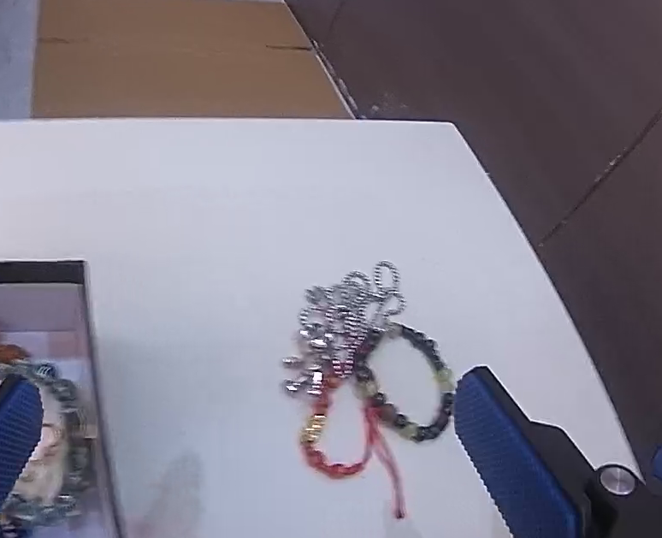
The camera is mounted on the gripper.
The spot at (75, 189) — depth? Answer: 26.4 cm
In this picture, how far from the camera is the spot at (322, 179)? Answer: 34.3 cm
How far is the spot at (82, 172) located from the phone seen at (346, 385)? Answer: I can't tell, because I don't see any phone.
Give a pixel on the small table, and its distance along the optical axis in cm. Answer: (164, 220), 27.8 cm
